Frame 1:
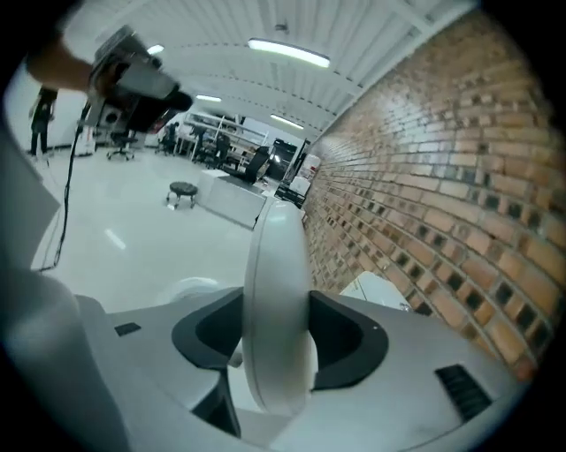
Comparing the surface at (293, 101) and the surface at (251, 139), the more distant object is the surface at (251, 139).
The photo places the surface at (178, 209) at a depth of 1.32 m.
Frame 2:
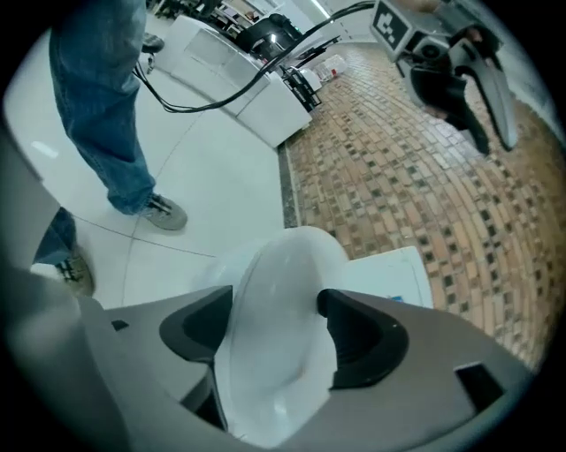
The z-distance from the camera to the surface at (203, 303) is 0.06 m.
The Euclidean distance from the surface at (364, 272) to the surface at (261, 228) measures 0.58 m.
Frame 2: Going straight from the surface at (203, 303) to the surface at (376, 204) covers 0.79 m.
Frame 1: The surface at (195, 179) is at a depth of 2.41 m.
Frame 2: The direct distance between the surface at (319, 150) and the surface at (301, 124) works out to 0.39 m.
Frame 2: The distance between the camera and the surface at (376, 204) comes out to 0.60 m.
